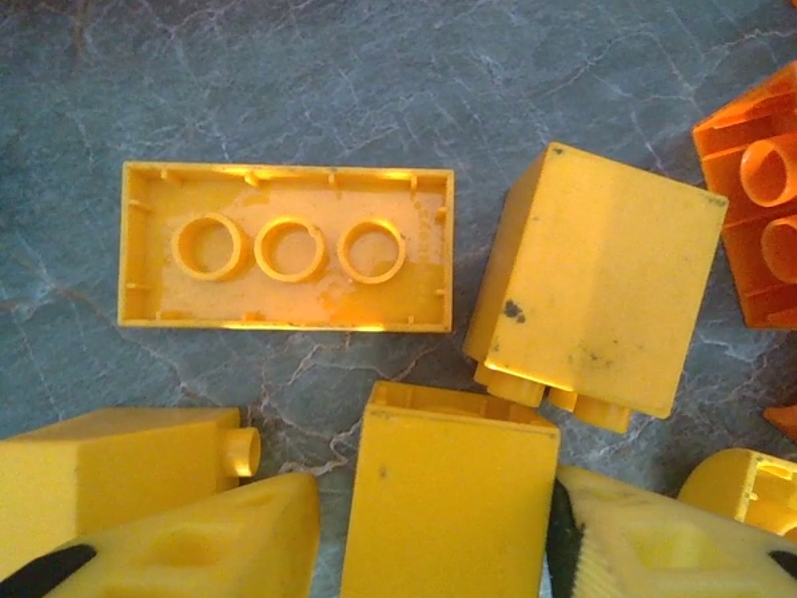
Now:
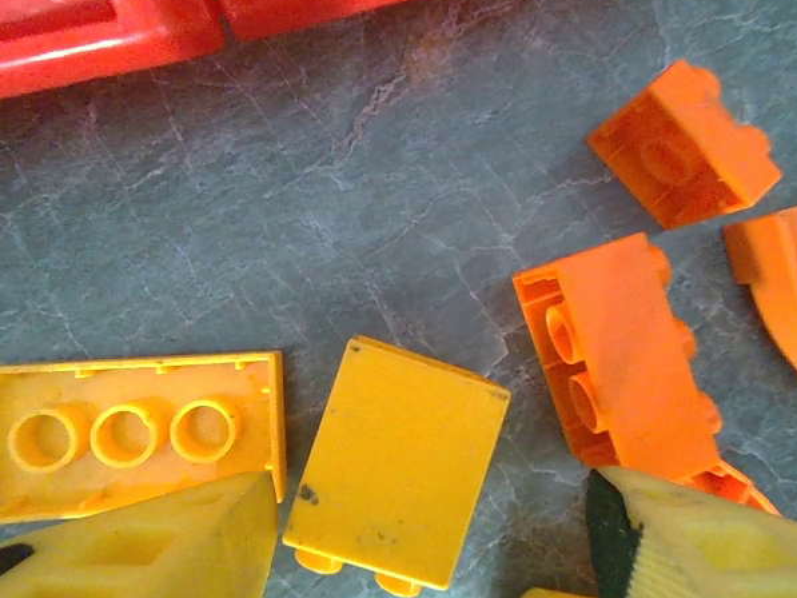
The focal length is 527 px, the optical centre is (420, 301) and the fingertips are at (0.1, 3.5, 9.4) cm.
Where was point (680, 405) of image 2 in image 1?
out of view
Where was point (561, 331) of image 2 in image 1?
[768, 167]
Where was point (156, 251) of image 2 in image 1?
[319, 75]
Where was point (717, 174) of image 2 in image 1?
out of view
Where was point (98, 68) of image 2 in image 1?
out of view
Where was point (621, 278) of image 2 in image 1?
out of view
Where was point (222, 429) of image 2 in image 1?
[391, 251]
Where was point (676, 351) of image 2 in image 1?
out of view
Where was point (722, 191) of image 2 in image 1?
out of view
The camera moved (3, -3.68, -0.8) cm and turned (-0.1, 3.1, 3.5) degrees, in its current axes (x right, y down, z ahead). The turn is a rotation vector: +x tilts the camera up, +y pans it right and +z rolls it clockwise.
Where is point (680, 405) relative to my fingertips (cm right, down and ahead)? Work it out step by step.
In image 1: out of view, so can't triangulate
Depth by eye ~ 10.0 cm
Right of the camera = (x - centre x) * depth / focal length = (680 - 420) * 10.0 / 527 = 4.9 cm
Down from the camera = (y - centre y) * depth / focal length = (405 - 301) * 10.0 / 527 = 2.0 cm
Offset = (right, down, depth) - fingertips = (4.9, 2.0, 10.0) - (0.1, 3.5, 9.4) = (4.8, -1.5, 0.6) cm
Between the fingers? maybe
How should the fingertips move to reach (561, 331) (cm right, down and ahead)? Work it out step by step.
In image 1: (768, 167)
Lens distortion: small
Without the rotation = (768, 167) rotated by (0.1, -3.1, -3.5) degrees = (720, 151)
Shift in y = 151 - 331 = -180 px
Pixels from centre = 151 - 301 = -150 px
Depth = (focal length * move down - pixels from centre * move ahead) / shift = (527 * (-3.68) - (-150) * (-0.8)) / (-180) = (-1939.36 - 120) / (-180) = -2059.36 / (-180) = 11.4 cm
Right of the camera = (x - centre x) * depth / focal length = (561 - 420) * 11.4 / 527 = 3.1 cm
Down from the camera = (y - centre y) * depth / focal length = (331 - 301) * 11.4 / 527 = 0.6 cm
Offset = (right, down, depth) - fingertips = (3.1, 0.6, 11.4) - (0.1, 3.5, 9.4) = (3.0, -2.9, 2.0) cm
Between the fingers? no
